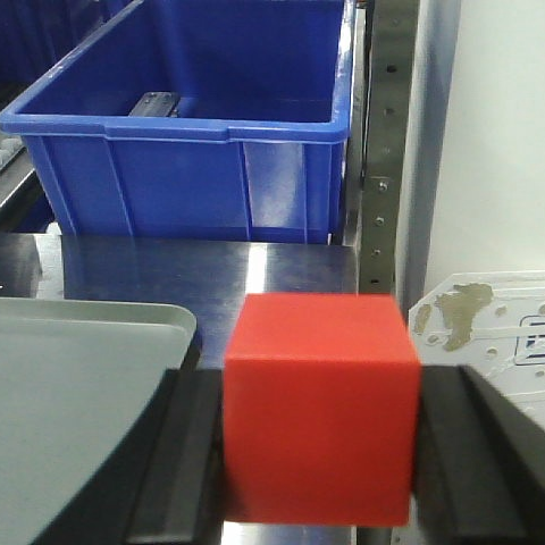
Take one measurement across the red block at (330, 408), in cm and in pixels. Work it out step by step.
Real size ≈ 3.4 cm
Edges: (223, 406), (417, 411)
Apparent size = sqrt((417 - 223)^2 + (411 - 406)^2) = 194 px
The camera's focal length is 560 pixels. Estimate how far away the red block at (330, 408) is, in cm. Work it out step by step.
Depth = focal length * real size / apparent size = 560 * 3.4 / 194 = 9.8 cm
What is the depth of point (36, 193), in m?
0.744
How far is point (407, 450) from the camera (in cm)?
10.2
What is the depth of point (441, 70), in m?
0.792
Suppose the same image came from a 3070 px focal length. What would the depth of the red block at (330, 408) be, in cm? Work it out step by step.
Depth = focal length * real size / apparent size = 3070 * 3.4 / 194 = 53.8 cm
